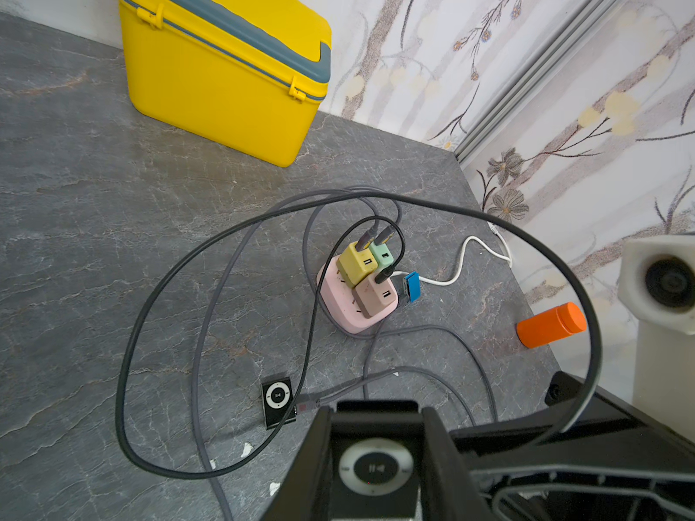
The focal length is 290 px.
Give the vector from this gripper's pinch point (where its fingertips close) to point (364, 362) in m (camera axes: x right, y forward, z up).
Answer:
(0.014, 0.281, -0.074)

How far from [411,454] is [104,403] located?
28.4cm

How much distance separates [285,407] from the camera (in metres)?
0.300

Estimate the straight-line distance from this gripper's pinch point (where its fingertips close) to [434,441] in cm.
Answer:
2.6

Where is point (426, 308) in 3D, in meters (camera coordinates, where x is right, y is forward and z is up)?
(0.134, 0.474, -0.074)

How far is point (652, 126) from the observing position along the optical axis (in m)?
0.502

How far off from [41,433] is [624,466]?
345 mm

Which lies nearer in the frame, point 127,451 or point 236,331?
point 127,451

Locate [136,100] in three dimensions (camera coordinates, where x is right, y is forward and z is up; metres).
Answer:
(-0.249, 0.374, 0.180)

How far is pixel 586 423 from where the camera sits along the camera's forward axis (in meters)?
0.112

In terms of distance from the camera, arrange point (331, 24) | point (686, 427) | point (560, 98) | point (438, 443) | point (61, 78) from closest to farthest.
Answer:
point (438, 443), point (686, 427), point (61, 78), point (331, 24), point (560, 98)

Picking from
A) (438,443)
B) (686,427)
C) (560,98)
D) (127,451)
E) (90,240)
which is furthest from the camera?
(560,98)

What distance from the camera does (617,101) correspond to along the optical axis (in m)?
0.549

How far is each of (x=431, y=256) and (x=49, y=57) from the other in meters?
0.570

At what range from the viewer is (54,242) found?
288mm

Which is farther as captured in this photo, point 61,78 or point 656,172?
point 656,172

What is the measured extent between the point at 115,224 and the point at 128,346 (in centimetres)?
11.9

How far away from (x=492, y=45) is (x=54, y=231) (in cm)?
77.4

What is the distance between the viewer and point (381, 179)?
57.4cm

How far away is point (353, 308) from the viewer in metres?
0.370

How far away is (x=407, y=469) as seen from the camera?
0.067 meters

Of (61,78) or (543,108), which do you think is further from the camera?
(543,108)

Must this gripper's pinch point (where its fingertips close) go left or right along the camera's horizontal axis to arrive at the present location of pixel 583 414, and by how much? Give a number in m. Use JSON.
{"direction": "right", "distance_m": 0.092}

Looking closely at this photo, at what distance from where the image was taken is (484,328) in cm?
52.1

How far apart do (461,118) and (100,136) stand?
0.749 metres

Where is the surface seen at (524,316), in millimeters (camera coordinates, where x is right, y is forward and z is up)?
(393, 606, -115)

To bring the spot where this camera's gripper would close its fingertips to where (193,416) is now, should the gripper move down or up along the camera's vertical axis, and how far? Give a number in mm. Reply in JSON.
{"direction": "down", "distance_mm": 80}
